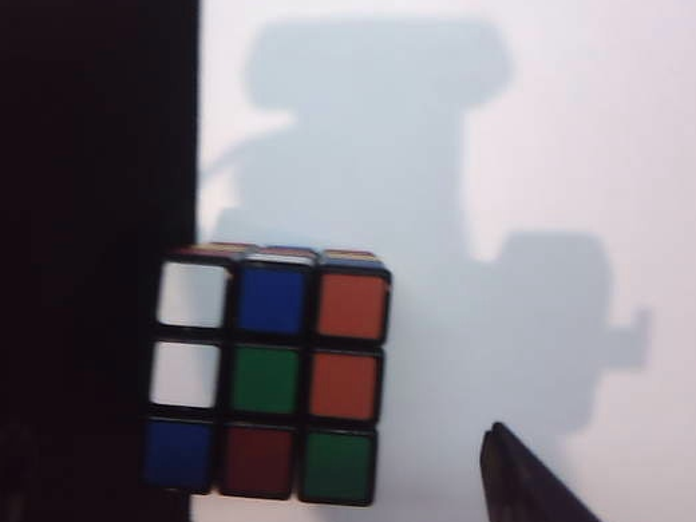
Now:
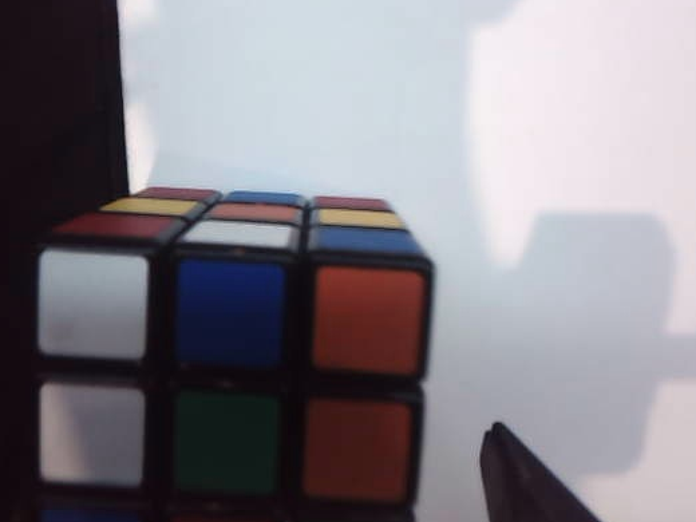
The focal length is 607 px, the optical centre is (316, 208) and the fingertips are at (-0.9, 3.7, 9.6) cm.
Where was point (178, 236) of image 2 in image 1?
[242, 259]
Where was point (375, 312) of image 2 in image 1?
[356, 301]
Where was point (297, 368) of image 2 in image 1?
[308, 334]
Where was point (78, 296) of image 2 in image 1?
[184, 289]
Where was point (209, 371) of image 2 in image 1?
[257, 335]
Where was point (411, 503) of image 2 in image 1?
[376, 423]
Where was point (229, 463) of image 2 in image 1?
[266, 393]
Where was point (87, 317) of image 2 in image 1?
[189, 302]
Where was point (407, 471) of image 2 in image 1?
[374, 401]
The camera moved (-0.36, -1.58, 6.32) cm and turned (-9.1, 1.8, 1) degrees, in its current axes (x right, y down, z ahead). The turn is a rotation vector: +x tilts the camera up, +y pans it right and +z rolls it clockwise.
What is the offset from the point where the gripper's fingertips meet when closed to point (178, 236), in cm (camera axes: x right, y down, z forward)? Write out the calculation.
In image 1: (242, 259)
Lens distortion: small
Corrected for the turn = (242, 259) rotated by (9.1, -1.8, -1) degrees = (223, 164)
Parallax in y = 164 - 236 = -72 px
Pixels from centre = 164 - 208 = -44 px
Depth = (focal length * move down - pixels from centre * move ahead) / parallax = (607 * (-1.58) - (-44) * 6.32) / (-72) = (-959.06 - (-278.08)) / (-72) = -680.98 / (-72) = 9.5 cm
Right of the camera = (x - centre x) * depth / focal length = (178 - 316) * 9.5 / 607 = -2.2 cm
Down from the camera = (y - centre y) * depth / focal length = (236 - 208) * 9.5 / 607 = 0.4 cm
Offset = (right, down, depth) - fingertips = (-2.2, 0.4, 9.5) - (-0.9, 3.7, 9.6) = (-1.3, -3.3, -0.1) cm
Between the fingers? no
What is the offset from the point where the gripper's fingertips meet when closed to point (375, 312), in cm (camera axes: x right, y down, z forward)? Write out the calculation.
In image 1: (356, 301)
Lens distortion: small
Corrected for the turn = (356, 301) rotated by (9.1, -1.8, -1) degrees = (337, 203)
Parallax in y = 203 - 312 = -109 px
Pixels from centre = 203 - 208 = -5 px
Depth = (focal length * move down - pixels from centre * move ahead) / parallax = (607 * (-1.58) - (-5) * 6.32) / (-109) = (-959.06 - (-31.6)) / (-109) = -927.46 / (-109) = 8.5 cm
Right of the camera = (x - centre x) * depth / focal length = (375 - 316) * 8.5 / 607 = 0.8 cm
Down from the camera = (y - centre y) * depth / focal length = (312 - 208) * 8.5 / 607 = 1.5 cm
Offset = (right, down, depth) - fingertips = (0.8, 1.5, 8.5) - (-0.9, 3.7, 9.6) = (1.7, -2.2, -1.1) cm
Between the fingers? no
